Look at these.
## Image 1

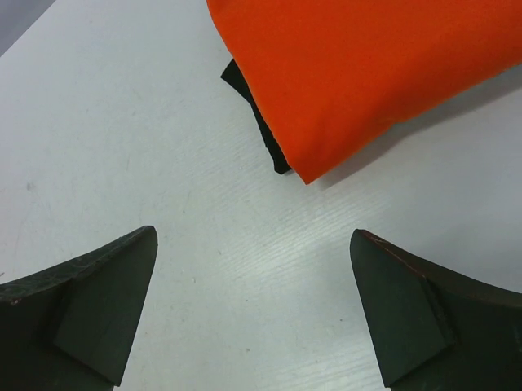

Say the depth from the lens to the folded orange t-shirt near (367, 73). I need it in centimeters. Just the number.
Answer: 21.1
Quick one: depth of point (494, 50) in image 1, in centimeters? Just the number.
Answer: 18.3
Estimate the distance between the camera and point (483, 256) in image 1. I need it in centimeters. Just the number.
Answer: 21.0
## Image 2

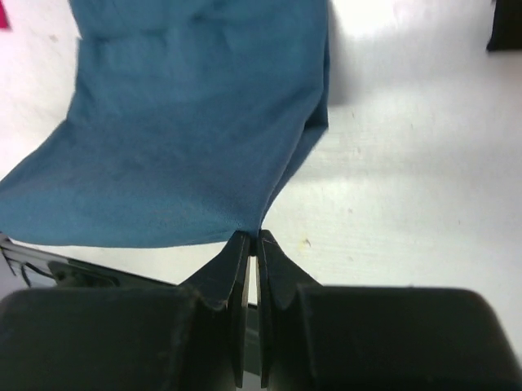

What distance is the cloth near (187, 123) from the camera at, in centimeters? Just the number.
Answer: 29.0
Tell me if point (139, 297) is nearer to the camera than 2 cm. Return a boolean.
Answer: False
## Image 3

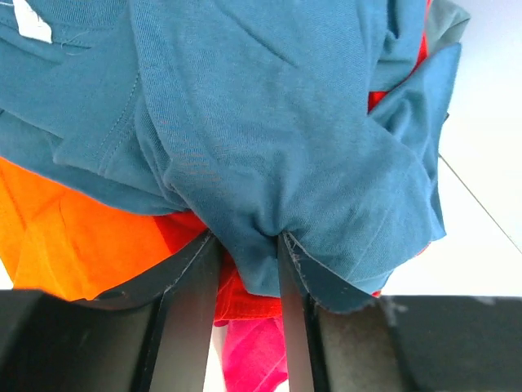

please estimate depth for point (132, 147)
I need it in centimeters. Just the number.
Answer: 13.4
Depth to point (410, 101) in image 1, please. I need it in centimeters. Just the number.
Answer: 20.4
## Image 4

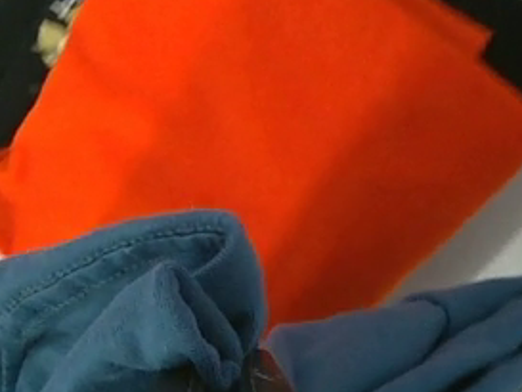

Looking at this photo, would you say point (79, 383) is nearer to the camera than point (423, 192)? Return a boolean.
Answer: True
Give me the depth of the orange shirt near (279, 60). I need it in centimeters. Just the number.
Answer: 32.4
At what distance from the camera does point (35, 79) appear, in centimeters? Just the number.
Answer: 40.4
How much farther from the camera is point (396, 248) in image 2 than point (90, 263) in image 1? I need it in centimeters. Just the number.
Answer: 19.6
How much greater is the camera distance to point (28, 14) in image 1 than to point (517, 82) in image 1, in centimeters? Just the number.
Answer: 29.5
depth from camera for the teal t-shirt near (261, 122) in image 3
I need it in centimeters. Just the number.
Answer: 13.0
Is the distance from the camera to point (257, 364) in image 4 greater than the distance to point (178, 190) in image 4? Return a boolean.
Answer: False
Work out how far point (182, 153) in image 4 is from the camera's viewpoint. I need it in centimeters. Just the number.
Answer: 34.8
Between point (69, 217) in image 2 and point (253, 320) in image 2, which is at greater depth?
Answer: point (253, 320) in image 2
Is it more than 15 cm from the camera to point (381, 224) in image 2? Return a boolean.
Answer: True
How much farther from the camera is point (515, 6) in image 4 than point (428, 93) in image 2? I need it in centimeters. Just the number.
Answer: 9.0
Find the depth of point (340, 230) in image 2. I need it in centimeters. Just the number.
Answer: 30.9
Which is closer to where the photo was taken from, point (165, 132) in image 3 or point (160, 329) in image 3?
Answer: point (160, 329) in image 3
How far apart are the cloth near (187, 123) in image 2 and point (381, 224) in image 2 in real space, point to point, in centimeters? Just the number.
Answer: 19.9
